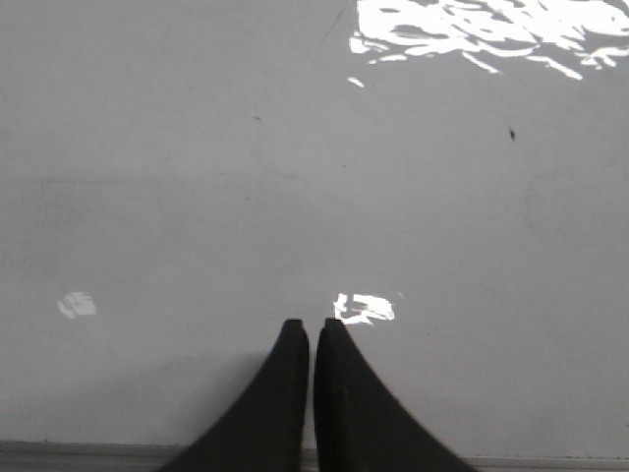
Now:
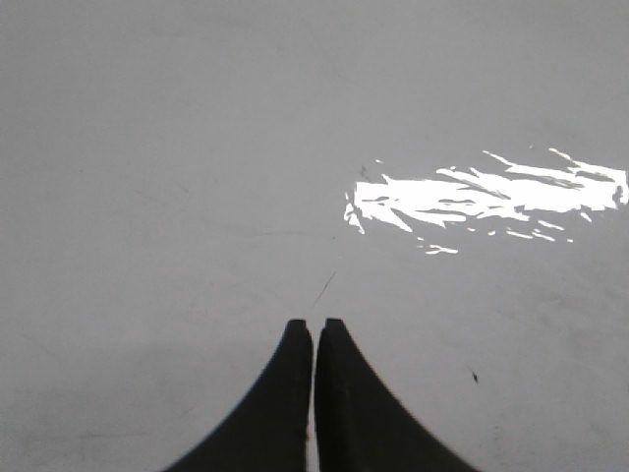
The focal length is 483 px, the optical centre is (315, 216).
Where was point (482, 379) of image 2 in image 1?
[522, 132]
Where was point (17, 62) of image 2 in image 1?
out of view
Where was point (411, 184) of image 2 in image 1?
out of view
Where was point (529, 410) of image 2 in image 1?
[573, 169]
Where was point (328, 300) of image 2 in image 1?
[340, 32]
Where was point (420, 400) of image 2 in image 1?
[444, 154]
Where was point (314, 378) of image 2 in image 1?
on the gripper
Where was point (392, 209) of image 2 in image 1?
out of view
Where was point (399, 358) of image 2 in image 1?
[424, 106]
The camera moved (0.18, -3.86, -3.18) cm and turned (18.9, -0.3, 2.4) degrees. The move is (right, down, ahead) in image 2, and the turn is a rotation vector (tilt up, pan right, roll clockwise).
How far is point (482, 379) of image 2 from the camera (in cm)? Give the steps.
Match in image 1: (522, 132)
Lens distortion: small
With the camera's turn undone = (522, 132) rotated by (-18.9, 0.3, -2.4) degrees = (524, 284)
Disparity in y = 284 - 379 = -95 px
Pixels from centre = 284 - 216 = 68 px
Depth = (focal length * move down - pixels from centre * move ahead) / disparity = (483 * (-3.86) - 68 * (-3.18)) / (-95) = (-1864.38 - (-216.24)) / (-95) = -1648.14 / (-95) = 17.3 cm
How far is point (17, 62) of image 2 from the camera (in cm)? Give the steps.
Match in image 1: out of view, so can't triangulate
Depth by eye ~ 23.7 cm
